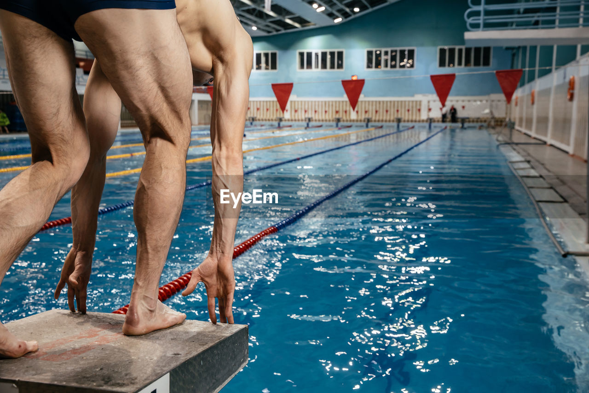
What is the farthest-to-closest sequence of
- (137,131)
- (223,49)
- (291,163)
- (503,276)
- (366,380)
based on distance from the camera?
(137,131) > (291,163) > (503,276) > (366,380) > (223,49)

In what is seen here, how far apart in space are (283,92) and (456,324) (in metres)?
8.78

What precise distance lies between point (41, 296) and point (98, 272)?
0.45 meters

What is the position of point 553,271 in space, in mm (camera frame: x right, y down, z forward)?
(1636, 470, 3023)

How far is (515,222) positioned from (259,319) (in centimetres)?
305

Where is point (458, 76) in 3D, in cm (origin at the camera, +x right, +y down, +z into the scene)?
(928, -679, 2719)

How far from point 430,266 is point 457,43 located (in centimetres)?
2678

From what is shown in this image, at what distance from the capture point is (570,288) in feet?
8.89

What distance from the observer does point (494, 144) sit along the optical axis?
13492 mm

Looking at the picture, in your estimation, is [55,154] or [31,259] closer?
[55,154]

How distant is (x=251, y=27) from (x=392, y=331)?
94.6 ft

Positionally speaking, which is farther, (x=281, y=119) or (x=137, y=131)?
(x=281, y=119)

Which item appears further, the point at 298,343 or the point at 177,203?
the point at 298,343

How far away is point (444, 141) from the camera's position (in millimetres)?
15430

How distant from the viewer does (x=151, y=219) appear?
1.28m

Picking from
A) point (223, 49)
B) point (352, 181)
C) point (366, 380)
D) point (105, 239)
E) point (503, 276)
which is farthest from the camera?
point (352, 181)

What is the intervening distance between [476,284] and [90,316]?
215 centimetres

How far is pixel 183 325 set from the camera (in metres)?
1.42

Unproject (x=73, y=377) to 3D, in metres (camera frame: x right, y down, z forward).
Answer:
(-0.47, 0.39, 1.03)

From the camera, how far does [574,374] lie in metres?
1.80

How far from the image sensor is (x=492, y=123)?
24656 millimetres

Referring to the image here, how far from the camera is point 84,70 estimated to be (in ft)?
72.6

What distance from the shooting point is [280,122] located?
1180 inches
